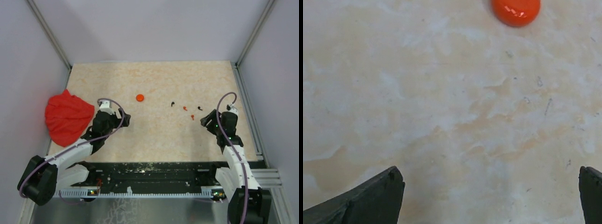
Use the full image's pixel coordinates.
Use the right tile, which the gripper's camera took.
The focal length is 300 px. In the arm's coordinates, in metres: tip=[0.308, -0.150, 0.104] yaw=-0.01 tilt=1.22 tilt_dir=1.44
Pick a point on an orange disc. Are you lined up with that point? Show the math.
Orange disc: at (516, 1)
Going straight down, the gripper lands at: (455, 197)
Error right in the picture: about 0.043 m
Error up in the picture: about 0.177 m
Picture right, in the arm's axes = (cos(yaw), sin(yaw)) = (cos(-0.01), sin(-0.01)) = (1.000, -0.010)
Picture up, in the arm's axes = (-sin(yaw), cos(yaw)) = (0.010, 1.000)
Move = error right * picture right + error up * picture up = 0.043 * (1.000, -0.010) + 0.177 * (0.010, 1.000) = (0.045, 0.177) m
New position = tip + move = (0.308, -0.150) + (0.045, 0.177) = (0.353, 0.027) m
Length of the move = sqrt(0.045^2 + 0.177^2) = 0.183 m
Lined up (within 0.02 m)? 0.183 >= 0.02, so no
